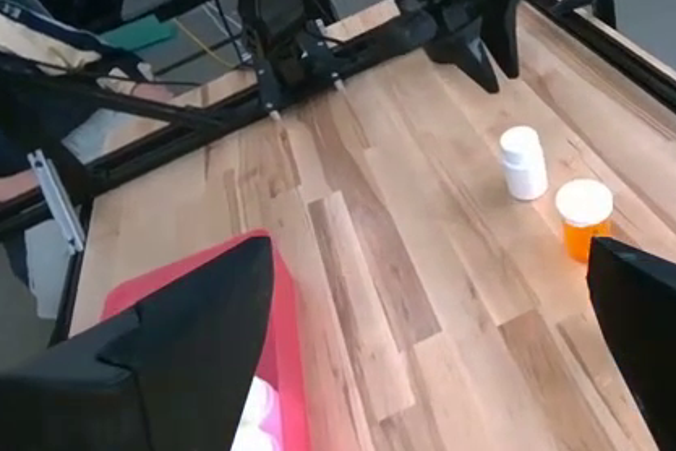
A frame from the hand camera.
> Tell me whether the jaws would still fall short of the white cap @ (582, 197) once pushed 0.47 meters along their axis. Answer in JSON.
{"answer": false}
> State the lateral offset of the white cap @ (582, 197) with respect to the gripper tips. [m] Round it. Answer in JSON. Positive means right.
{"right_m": 0.15}
